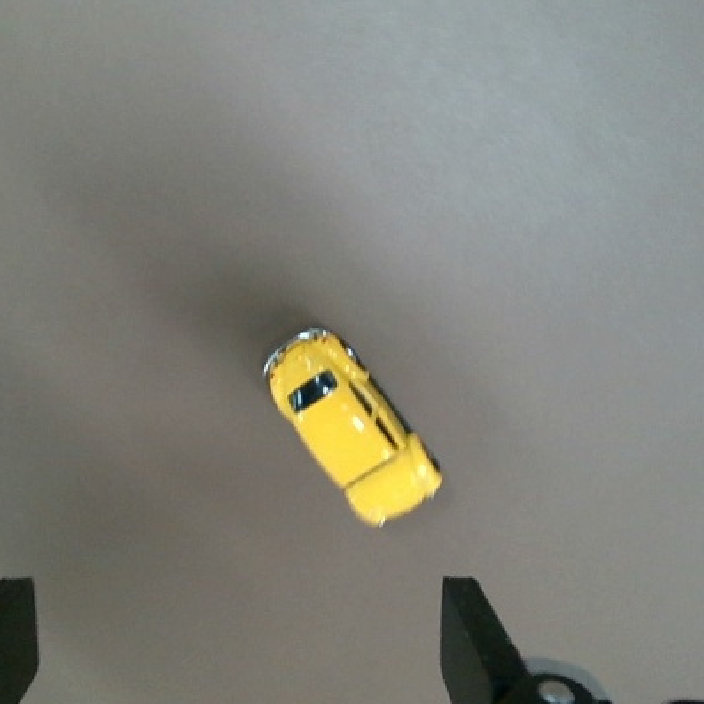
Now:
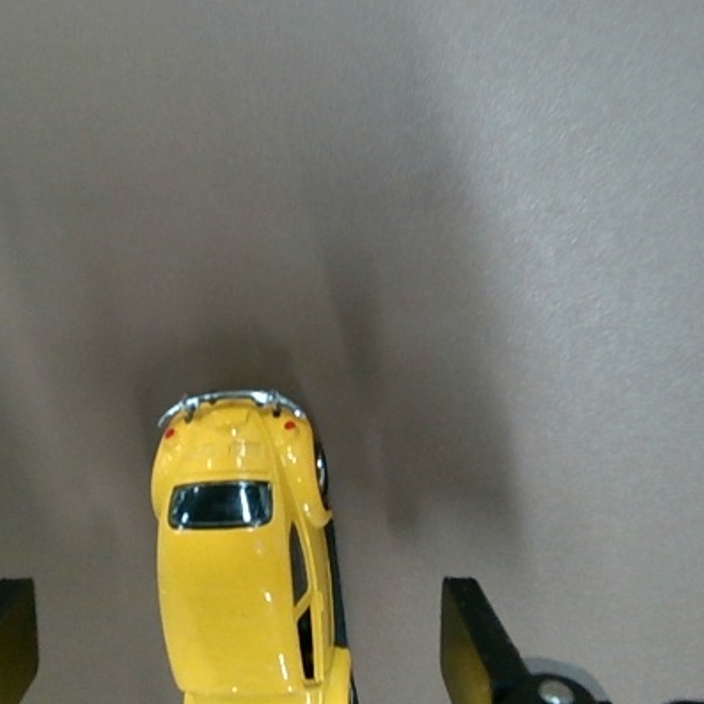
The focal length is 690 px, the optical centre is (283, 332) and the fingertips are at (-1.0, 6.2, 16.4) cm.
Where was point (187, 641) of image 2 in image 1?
[330, 461]
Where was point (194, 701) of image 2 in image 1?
[349, 489]
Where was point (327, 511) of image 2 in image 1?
[365, 371]
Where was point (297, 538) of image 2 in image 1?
[355, 388]
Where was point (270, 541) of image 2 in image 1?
[343, 396]
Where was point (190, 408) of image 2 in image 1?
[275, 359]
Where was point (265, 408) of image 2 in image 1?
[308, 339]
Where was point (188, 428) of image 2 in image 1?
[279, 368]
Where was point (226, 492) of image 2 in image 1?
[311, 385]
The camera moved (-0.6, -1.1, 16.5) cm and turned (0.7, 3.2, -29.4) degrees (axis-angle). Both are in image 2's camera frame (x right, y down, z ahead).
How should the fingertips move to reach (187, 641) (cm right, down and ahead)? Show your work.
Match in image 1: (330, 461)
Lens distortion: small
With the camera's turn undone = (330, 461) rotated by (-0.7, -3.2, 29.4) degrees = (221, 466)
Disparity in y = 466 - 641 = -175 px
Pixels from centre = 466 - 332 = 134 px
Depth = (focal length * move down - pixels from centre * move ahead) / disparity = (690 * (-1.1) - 134 * 16.5) / (-175) = (-759 - 2211) / (-175) = -2970 / (-175) = 17.0 cm
Right of the camera = (x - centre x) * depth / focal length = (187 - 283) * 17.0 / 690 = -2.4 cm
Down from the camera = (y - centre y) * depth / focal length = (641 - 332) * 17.0 / 690 = 7.6 cm
Offset = (right, down, depth) - fingertips = (-2.4, 7.6, 17.0) - (-1.0, 6.2, 16.4) = (-1.4, 1.4, 0.6) cm
Is that point where the fingertips would close? maybe
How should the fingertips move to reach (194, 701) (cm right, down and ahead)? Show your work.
Match in image 1: (349, 489)
Lens distortion: small
With the camera's turn undone = (349, 489) rotated by (-0.7, -3.2, 29.4) degrees = (224, 500)
Disparity in y = 500 - 701 = -201 px
Pixels from centre = 500 - 332 = 168 px
Depth = (focal length * move down - pixels from centre * move ahead) / disparity = (690 * (-1.1) - 168 * 16.5) / (-201) = (-759 - 2772) / (-201) = -3531 / (-201) = 17.6 cm
Right of the camera = (x - centre x) * depth / focal length = (194 - 283) * 17.6 / 690 = -2.3 cm
Down from the camera = (y - centre y) * depth / focal length = (701 - 332) * 17.6 / 690 = 9.4 cm
Offset = (right, down, depth) - fingertips = (-2.3, 9.4, 17.6) - (-1.0, 6.2, 16.4) = (-1.3, 3.2, 1.2) cm
Is that point where the fingertips would close? no
